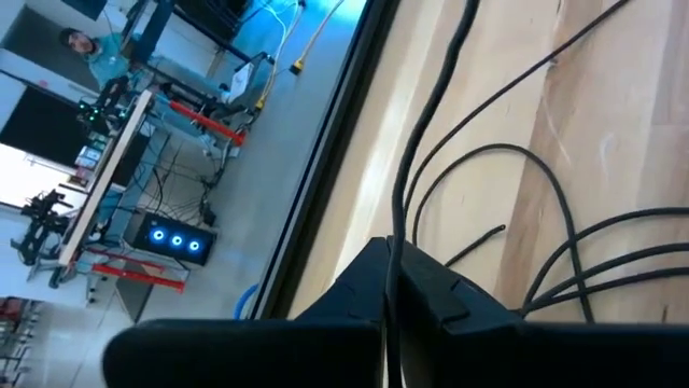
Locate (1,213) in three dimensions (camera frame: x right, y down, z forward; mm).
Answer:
(-3365, 162, 3358)

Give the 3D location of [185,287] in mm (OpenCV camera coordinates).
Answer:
(-1197, 665, 2563)

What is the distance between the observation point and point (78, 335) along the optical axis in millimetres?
4180

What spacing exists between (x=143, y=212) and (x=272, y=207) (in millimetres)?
943

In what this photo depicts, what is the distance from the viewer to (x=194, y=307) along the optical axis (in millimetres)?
2317

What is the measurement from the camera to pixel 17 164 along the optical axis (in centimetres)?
309.4

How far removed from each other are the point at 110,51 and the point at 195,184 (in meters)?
1.241

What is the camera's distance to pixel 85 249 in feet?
7.995

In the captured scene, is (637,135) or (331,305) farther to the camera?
(637,135)

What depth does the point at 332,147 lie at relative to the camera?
0.271 metres

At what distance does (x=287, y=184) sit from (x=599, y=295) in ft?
6.524

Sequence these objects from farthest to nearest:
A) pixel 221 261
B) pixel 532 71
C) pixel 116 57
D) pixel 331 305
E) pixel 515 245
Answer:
pixel 116 57, pixel 221 261, pixel 532 71, pixel 515 245, pixel 331 305

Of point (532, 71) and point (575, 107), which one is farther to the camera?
point (532, 71)

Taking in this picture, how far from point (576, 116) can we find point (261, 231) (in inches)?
80.20

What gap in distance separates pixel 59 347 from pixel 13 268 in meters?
1.255

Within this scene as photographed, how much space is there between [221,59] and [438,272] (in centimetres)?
439.0

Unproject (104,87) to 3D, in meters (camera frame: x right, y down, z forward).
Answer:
(-1.884, -0.849, 2.677)

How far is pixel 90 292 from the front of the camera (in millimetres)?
4613

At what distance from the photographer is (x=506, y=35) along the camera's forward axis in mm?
202

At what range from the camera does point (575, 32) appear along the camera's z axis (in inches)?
6.71

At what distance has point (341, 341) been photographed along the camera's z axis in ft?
0.112

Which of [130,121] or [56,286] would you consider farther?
[56,286]

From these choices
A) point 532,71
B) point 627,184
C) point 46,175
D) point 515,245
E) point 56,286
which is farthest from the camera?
point 56,286
